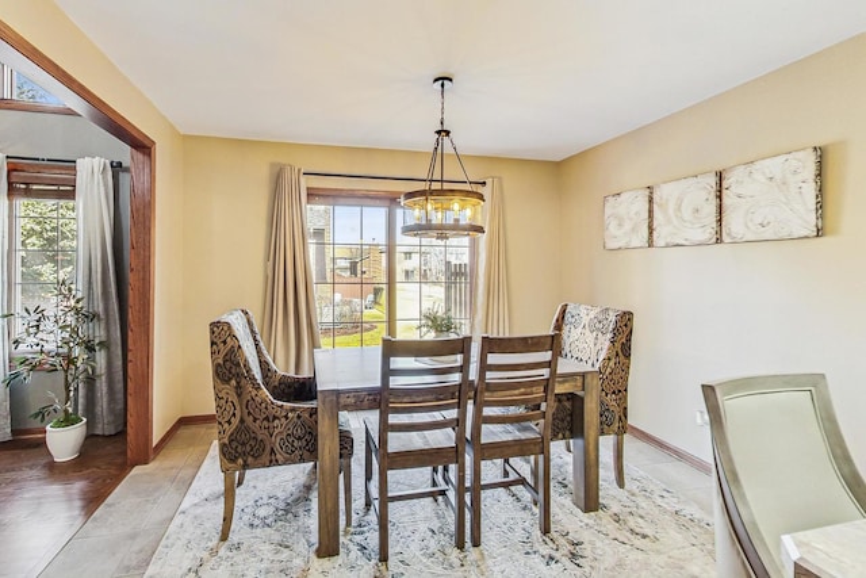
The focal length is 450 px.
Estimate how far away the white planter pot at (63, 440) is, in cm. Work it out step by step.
Opposite edges: (85, 418), (54, 461)
Real size ≈ 37.0 cm
Size in the image = √((85 − 54)² + (461 − 418)²) = 53 px
Distance from the camera = focal length × real size / size in the image = 450 × 37.0 / 53 = 314.2 cm
